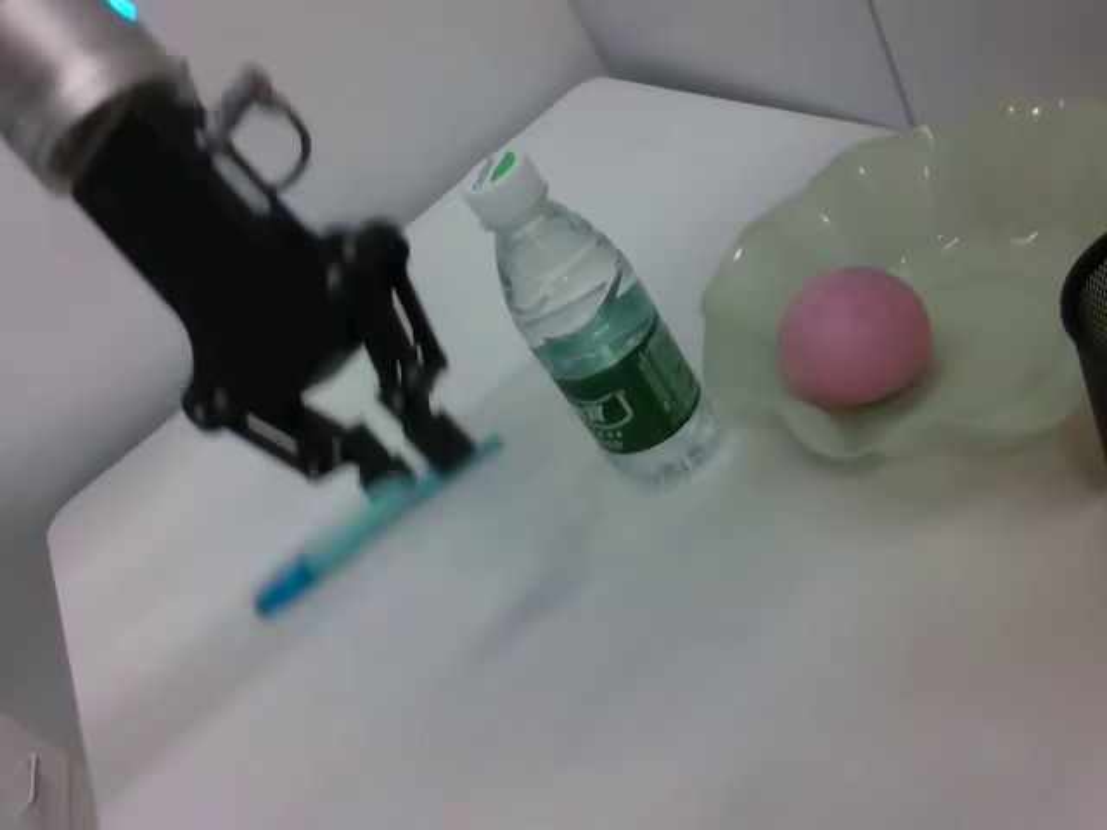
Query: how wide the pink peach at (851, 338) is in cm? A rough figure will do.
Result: 6 centimeters.
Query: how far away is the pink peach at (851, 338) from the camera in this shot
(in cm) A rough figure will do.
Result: 44 centimeters.
